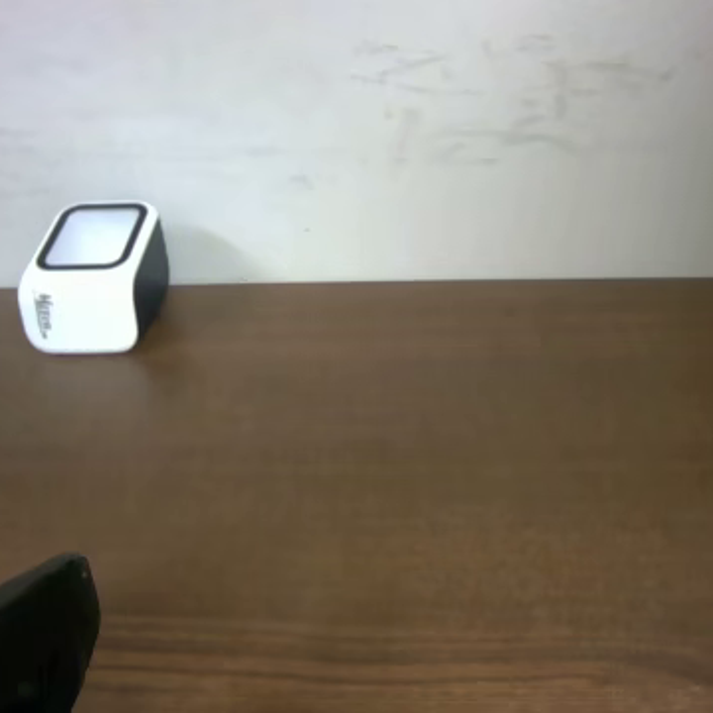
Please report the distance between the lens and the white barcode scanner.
49.2 cm
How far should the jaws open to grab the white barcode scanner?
11.5 cm
